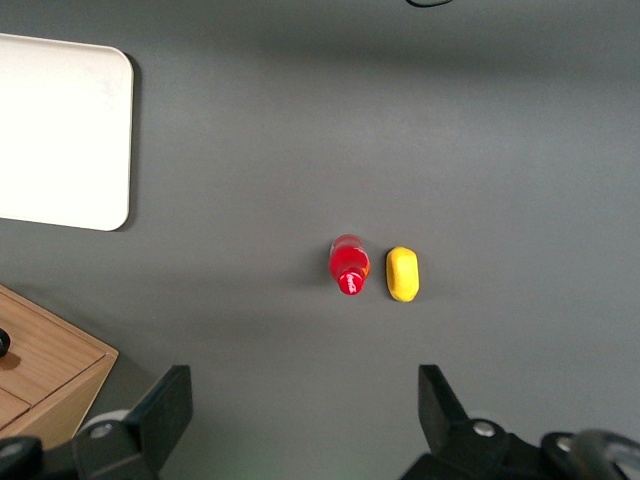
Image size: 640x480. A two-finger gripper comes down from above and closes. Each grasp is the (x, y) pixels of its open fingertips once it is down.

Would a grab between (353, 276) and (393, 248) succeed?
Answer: No

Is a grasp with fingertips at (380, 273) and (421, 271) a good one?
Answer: Yes

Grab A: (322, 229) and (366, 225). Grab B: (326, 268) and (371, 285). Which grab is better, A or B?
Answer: B

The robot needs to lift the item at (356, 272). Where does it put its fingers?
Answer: [[328, 274], [370, 266]]

